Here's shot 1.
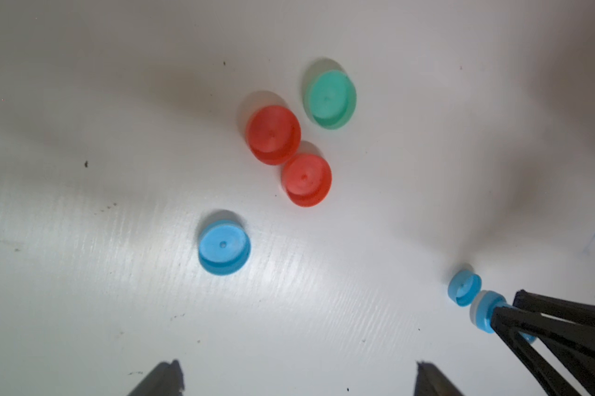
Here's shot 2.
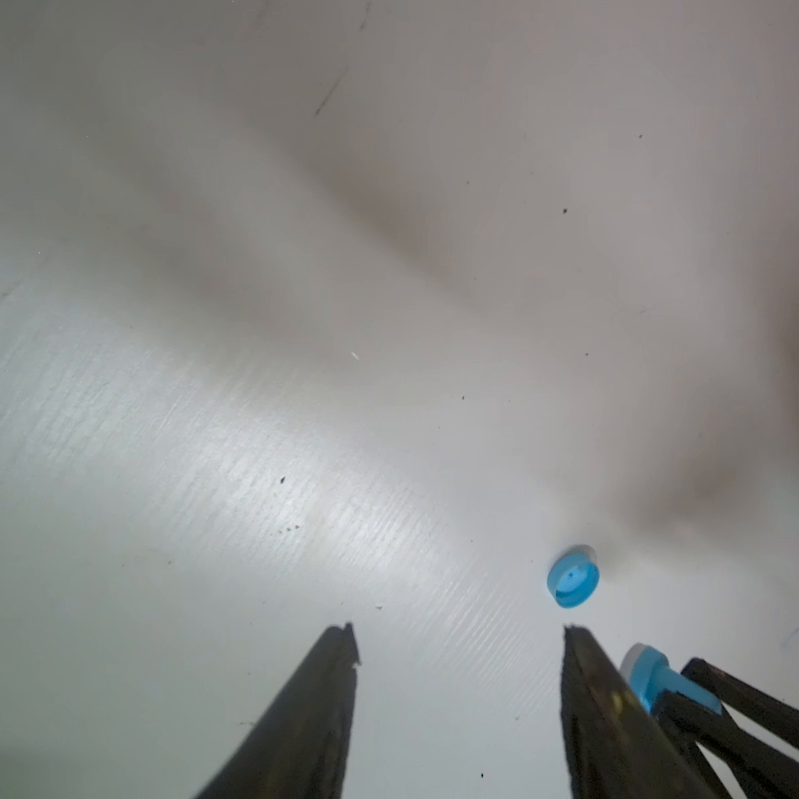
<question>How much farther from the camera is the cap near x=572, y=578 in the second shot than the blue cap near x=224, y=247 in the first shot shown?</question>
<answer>6.4 cm.</answer>
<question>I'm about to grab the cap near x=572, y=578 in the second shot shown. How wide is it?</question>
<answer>Approximately 2.7 cm.</answer>
